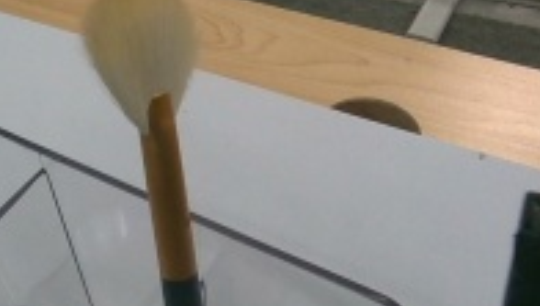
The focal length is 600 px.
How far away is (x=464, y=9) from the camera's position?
1617 mm

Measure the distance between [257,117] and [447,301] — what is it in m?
0.119

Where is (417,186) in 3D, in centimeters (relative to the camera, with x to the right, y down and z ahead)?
(6.0, 1.4, 26.1)

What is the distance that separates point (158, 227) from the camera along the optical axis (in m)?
0.109

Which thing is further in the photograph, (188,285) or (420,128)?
(420,128)

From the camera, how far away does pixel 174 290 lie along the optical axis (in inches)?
4.41

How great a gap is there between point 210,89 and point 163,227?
0.650 feet

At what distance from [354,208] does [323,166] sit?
0.083ft

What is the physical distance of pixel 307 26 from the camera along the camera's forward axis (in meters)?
0.380

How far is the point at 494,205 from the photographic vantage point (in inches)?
10.07

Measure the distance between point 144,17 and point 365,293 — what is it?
6.0 cm

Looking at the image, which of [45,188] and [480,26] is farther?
[480,26]

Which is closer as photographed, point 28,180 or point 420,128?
point 28,180

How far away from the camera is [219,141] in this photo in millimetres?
275

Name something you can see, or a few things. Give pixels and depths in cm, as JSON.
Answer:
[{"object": "makeup brush", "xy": [180, 235], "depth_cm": 10.9}]

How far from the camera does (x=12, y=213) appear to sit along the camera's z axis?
0.125 metres

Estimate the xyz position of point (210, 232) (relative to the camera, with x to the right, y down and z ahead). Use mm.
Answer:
(-12, 15, 115)

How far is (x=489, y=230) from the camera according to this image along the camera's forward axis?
9.71 inches
